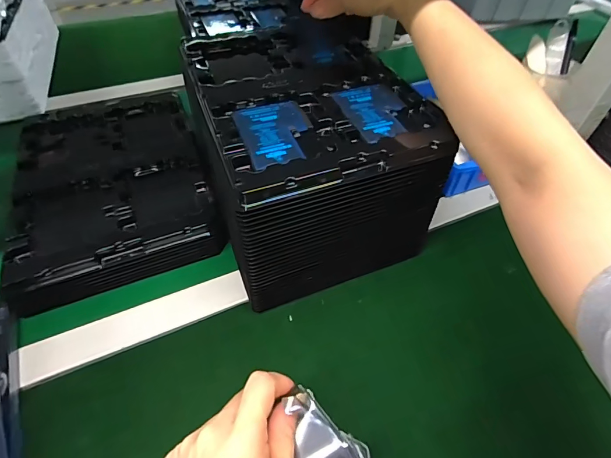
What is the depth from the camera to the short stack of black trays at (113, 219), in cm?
48.0
